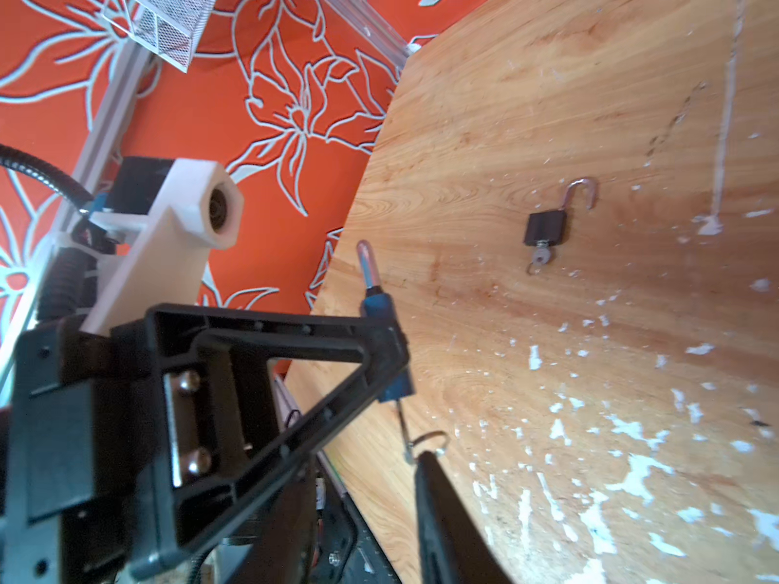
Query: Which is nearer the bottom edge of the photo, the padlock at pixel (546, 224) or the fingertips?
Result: the fingertips
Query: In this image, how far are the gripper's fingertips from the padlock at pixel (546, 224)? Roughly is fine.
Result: 281 mm
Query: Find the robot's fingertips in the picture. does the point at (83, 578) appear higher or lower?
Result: lower
